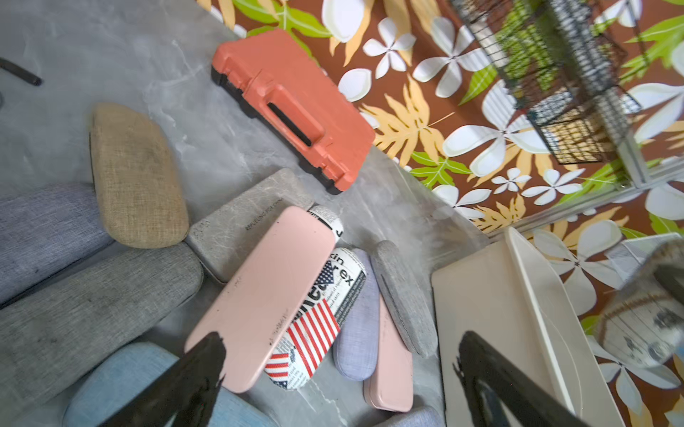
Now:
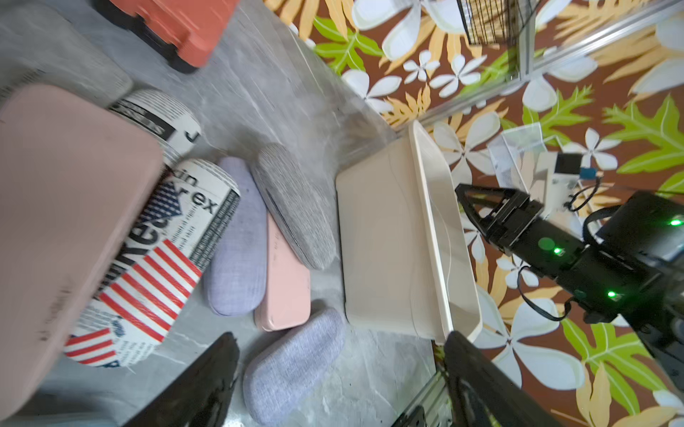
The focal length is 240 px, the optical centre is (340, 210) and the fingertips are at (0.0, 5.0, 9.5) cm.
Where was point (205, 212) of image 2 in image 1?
[346, 284]
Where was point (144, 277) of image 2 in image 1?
[310, 323]
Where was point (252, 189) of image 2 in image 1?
[370, 274]
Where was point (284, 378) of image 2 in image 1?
out of view
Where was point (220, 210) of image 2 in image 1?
[354, 284]
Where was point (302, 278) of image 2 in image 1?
[405, 362]
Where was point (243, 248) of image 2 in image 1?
[363, 319]
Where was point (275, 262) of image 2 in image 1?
[384, 339]
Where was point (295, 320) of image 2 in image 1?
[399, 404]
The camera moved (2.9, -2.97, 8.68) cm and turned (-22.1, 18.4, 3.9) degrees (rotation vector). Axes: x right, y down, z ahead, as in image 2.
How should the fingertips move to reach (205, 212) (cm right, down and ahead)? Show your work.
In image 1: (346, 284)
Lens distortion: small
Corrected for the turn = (346, 284) rotated by (22.1, -18.4, -3.9) degrees = (269, 192)
Shift in x = 269 − 205 = 64 px
Pixels from centre = 269 − 340 = -71 px
Depth = (focal length × move right − pixels from centre × move ahead) ÷ shift = (240 × 2.9 − (-71) × 8.68) ÷ 64 = (696 − (-616.28)) ÷ 64 = 1312.28 ÷ 64 = 20.5 cm
Right of the camera = (x − centre x) × depth ÷ focal length = (205 − 340) × 20.5 ÷ 240 = -11.5 cm
Down from the camera = (y − centre y) × depth ÷ focal length = (212 − 210) × 20.5 ÷ 240 = 0.2 cm
Offset = (right, down, depth) − fingertips = (-11.5, 0.2, 20.5) − (0.0, 5.0, 9.5) = (-11.5, -4.8, 11.0) cm
Between the fingers? no
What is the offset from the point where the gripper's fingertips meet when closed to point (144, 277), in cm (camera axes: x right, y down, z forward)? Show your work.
In image 1: (310, 323)
Lens distortion: small
Corrected for the turn = (310, 323) rotated by (22.1, -18.4, -3.9) degrees = (237, 232)
Shift in x = 237 − 144 = 93 px
Pixels from centre = 237 − 340 = -103 px
Depth = (focal length × move right − pixels from centre × move ahead) ÷ shift = (240 × 2.9 − (-103) × 8.68) ÷ 93 = (696 − (-894.04)) ÷ 93 = 1590.04 ÷ 93 = 17.1 cm
Right of the camera ≈ -14.0 cm
Down from the camera ≈ 4.5 cm
Offset = (right, down, depth) − fingertips = (-14.0, 4.5, 17.1) − (0.0, 5.0, 9.5) = (-14.0, -0.5, 7.6) cm
Between the fingers? no
